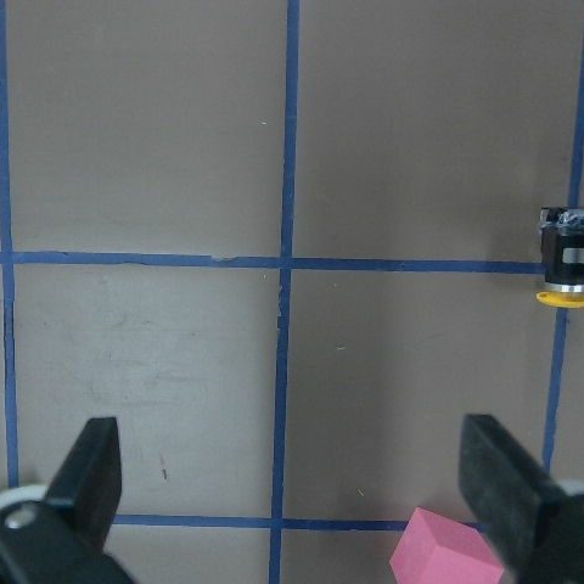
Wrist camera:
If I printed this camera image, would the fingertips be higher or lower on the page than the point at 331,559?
higher
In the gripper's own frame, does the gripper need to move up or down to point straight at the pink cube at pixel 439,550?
down
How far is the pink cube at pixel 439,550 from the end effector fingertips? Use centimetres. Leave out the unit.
36.2
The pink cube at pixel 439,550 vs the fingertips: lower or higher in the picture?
lower
